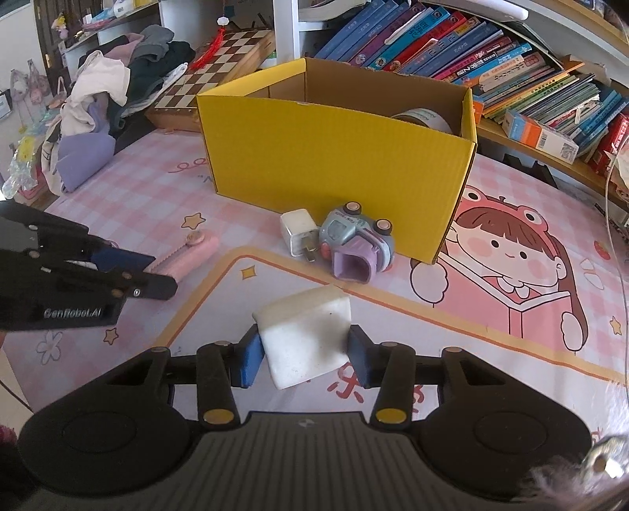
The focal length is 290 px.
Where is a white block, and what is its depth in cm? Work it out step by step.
Location: (302, 329)
Edge pixels: (264, 349), (350, 322)
Apparent size = √((350 − 264)² + (349 − 322)²) = 90 px
Real size ≈ 4.2 cm
Distance = focal length × real size ÷ apparent size = 290 × 4.2 ÷ 90 = 13.5 cm
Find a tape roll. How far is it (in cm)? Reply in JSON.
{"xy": [427, 118], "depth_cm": 27.0}
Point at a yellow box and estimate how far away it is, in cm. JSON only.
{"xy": [304, 132], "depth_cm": 20.7}
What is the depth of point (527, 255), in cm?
24.6
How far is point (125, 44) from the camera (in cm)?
45.3
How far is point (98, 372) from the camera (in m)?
0.175
